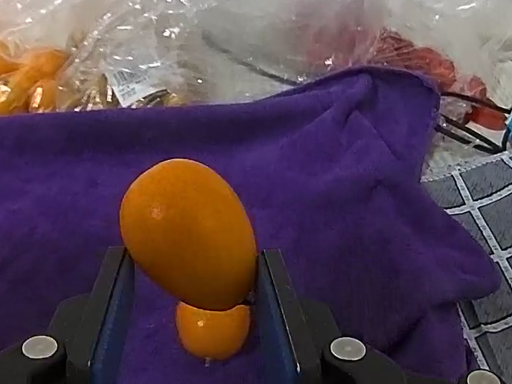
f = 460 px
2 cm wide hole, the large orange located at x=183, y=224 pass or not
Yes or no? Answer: No.
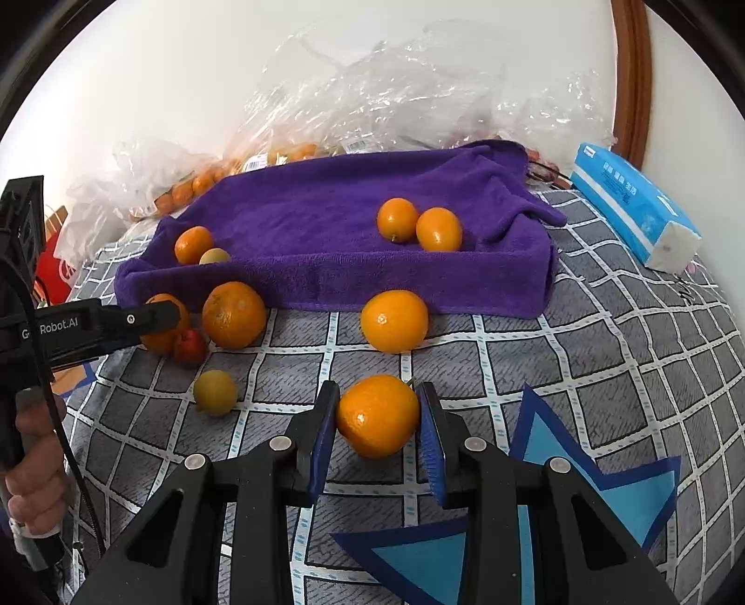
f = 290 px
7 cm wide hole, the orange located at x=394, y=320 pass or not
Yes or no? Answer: Yes.
